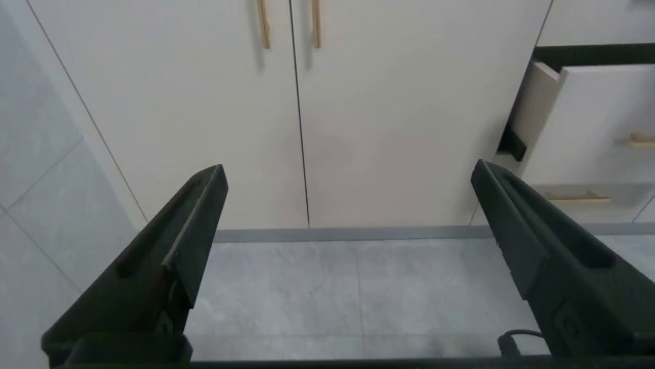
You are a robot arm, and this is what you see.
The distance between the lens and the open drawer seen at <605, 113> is 576 mm.
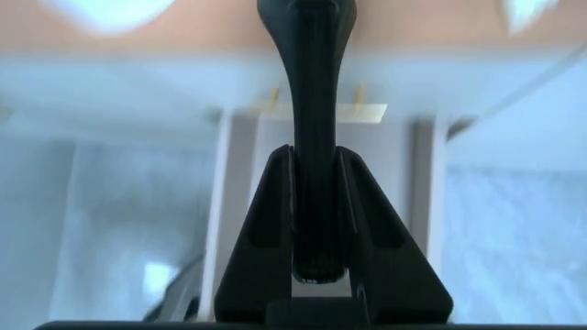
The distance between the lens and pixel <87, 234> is 1214 mm.
